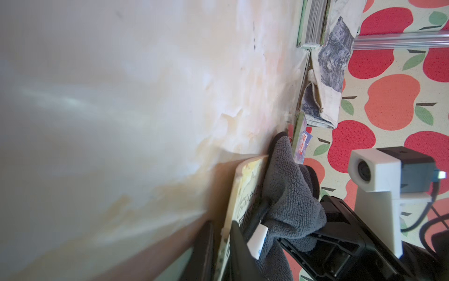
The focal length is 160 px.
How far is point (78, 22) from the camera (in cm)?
2.9
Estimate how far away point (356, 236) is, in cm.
14.0
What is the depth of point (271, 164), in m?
0.168
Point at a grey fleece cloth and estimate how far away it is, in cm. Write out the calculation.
Location: (295, 217)
Edges: (270, 207), (324, 211)
Apparent size = √((324 − 270)² + (211 − 207)²) = 54 px
True size ≈ 5.0 cm
Distance from the camera = focal length × true size / apparent size = 160 × 5.0 / 54 = 14.8 cm
